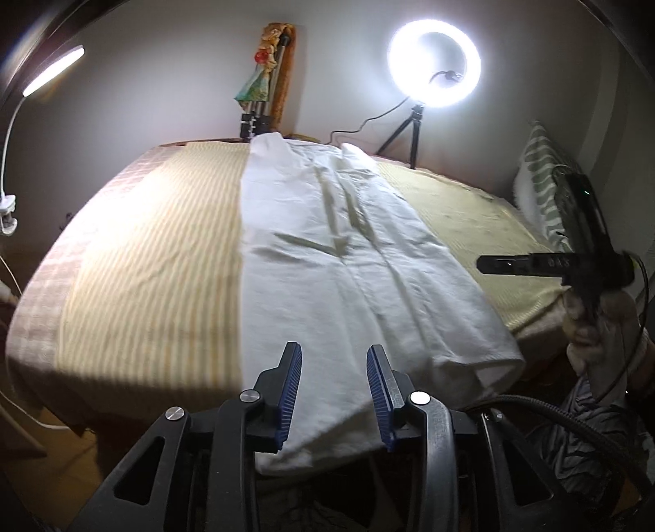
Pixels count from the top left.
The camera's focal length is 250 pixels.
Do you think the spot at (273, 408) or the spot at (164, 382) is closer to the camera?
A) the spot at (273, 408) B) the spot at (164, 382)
A
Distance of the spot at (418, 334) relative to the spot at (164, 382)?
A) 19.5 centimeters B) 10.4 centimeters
A
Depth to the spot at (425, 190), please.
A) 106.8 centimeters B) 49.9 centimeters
B
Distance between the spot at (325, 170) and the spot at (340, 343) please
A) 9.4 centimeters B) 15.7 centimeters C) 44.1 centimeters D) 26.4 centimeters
D
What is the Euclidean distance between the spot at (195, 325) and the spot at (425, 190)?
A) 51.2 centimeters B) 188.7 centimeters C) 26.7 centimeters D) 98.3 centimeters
A
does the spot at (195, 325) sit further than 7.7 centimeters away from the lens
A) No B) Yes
B
